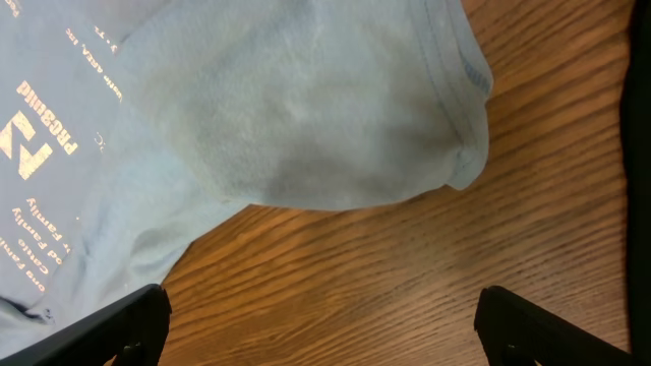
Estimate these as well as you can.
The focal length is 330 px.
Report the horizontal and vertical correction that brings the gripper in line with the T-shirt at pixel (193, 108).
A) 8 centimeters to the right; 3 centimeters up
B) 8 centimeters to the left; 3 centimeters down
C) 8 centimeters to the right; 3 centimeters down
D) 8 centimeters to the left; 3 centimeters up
D) 8 centimeters to the left; 3 centimeters up
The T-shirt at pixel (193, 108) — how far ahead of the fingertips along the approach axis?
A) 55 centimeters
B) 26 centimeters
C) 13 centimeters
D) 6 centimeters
C) 13 centimeters
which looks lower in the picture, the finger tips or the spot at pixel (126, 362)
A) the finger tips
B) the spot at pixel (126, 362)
B) the spot at pixel (126, 362)
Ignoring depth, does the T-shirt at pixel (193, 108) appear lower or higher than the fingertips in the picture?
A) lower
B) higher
B) higher
